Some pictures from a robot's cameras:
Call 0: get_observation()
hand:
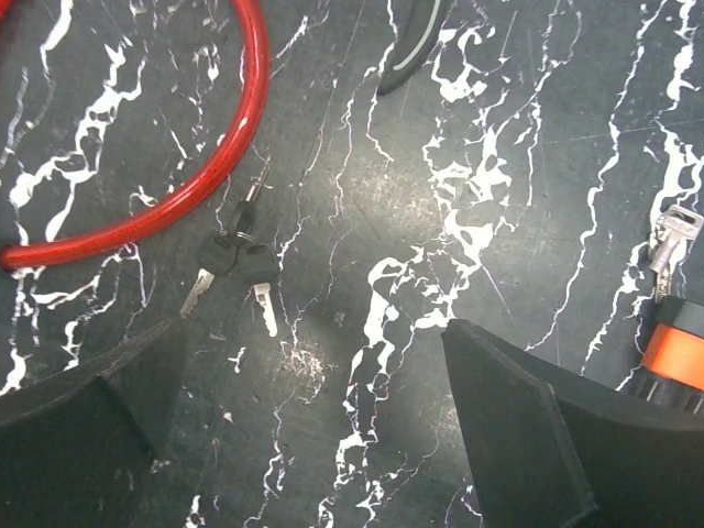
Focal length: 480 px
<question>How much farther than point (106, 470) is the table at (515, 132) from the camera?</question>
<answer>17.8 centimetres.</answer>
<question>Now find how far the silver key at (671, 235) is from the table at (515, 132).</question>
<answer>10.0 centimetres.</answer>
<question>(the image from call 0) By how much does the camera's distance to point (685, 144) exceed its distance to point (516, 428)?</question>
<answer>17.2 centimetres.</answer>
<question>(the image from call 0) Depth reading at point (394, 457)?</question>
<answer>27.5 centimetres.</answer>
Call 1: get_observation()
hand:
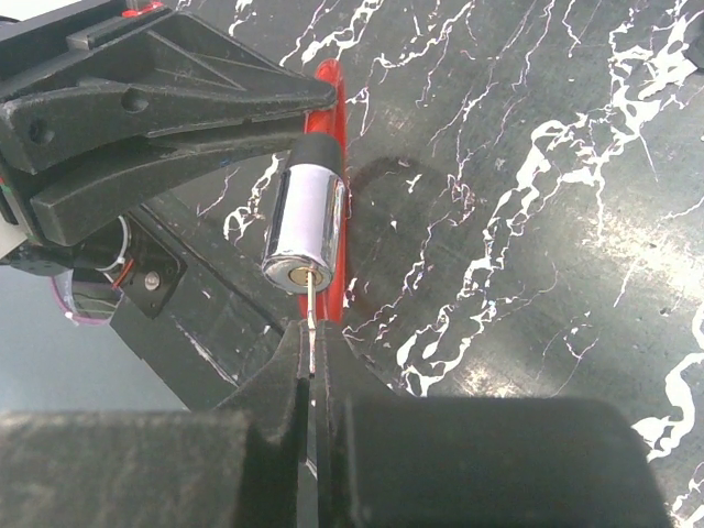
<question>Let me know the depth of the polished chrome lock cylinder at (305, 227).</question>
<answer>15.3 centimetres.</answer>
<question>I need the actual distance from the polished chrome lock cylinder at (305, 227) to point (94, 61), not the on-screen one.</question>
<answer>9.9 centimetres.</answer>
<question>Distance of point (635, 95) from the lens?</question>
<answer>31.3 centimetres.</answer>
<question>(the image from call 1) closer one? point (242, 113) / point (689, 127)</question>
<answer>Point (242, 113).</answer>
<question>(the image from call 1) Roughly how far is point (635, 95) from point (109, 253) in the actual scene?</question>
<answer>46.7 centimetres.</answer>
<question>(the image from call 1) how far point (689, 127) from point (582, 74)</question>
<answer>7.2 centimetres.</answer>
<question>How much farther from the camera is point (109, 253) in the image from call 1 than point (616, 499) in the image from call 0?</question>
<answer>40.5 centimetres.</answer>
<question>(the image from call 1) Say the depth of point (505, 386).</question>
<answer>32.8 centimetres.</answer>
